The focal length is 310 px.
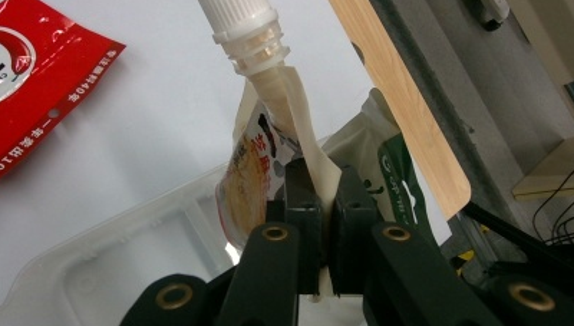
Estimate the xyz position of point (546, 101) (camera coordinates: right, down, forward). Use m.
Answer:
(1.335, -0.318, 1.583)

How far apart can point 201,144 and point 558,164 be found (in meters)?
1.624

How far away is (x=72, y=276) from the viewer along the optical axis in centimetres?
22.9

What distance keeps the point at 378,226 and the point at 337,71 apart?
0.316 meters

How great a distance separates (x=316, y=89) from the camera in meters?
0.348

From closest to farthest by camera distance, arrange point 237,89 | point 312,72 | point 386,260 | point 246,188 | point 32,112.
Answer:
point 386,260 < point 246,188 < point 32,112 < point 237,89 < point 312,72

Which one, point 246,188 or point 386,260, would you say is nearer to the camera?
point 386,260

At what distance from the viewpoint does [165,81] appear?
28.9 centimetres

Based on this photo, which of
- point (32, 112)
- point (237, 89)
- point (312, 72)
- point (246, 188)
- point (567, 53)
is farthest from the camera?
point (567, 53)

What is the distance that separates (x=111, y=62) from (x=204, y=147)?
0.101 meters

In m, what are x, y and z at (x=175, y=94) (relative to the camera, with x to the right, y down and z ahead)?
(-0.103, -0.064, 0.289)

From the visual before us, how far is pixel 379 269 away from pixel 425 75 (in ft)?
4.652

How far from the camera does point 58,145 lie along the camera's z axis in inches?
9.65

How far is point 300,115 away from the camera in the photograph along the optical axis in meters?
0.084

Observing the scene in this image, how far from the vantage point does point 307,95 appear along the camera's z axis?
0.342m

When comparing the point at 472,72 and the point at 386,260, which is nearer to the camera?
the point at 386,260

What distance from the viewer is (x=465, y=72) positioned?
4.600 ft

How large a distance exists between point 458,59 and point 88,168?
156.5cm

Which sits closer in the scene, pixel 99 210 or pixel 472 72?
pixel 99 210

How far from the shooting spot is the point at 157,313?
52mm

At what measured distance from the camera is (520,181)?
4.491ft

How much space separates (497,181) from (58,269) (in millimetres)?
1529

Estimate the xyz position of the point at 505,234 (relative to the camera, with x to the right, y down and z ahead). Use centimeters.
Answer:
(77.9, 25.5, 109.4)
